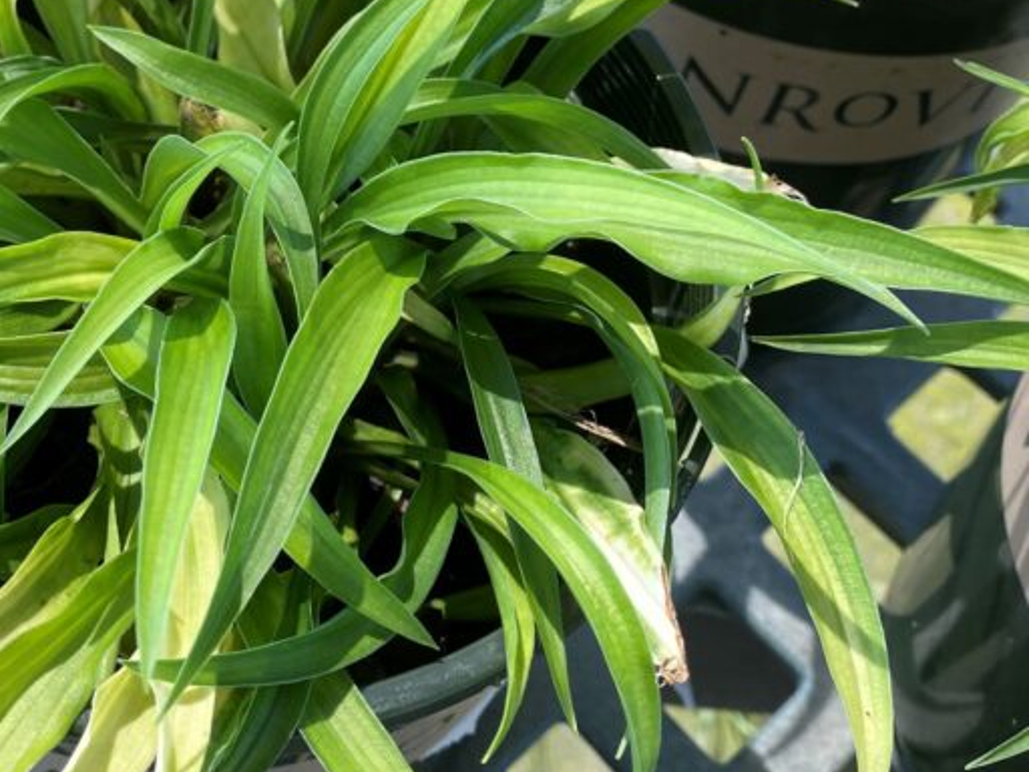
i need the depth for the narrow green leaf at column 603, row 214
Answer: 49.1 cm
i need the depth for the white label on pot at column 308, row 770
Answer: 55.3 cm
i need the depth for pixel column 975, row 670
Answer: 60.5 cm
